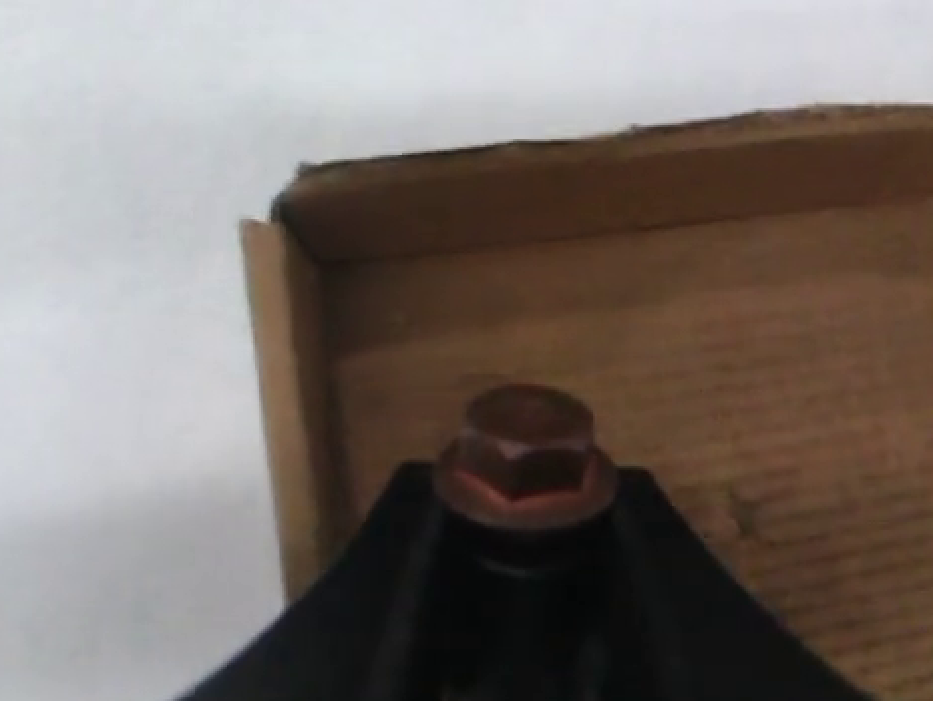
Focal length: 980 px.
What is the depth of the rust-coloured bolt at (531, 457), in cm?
10.8
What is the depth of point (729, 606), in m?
0.08
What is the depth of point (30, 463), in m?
0.16
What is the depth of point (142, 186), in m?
0.17
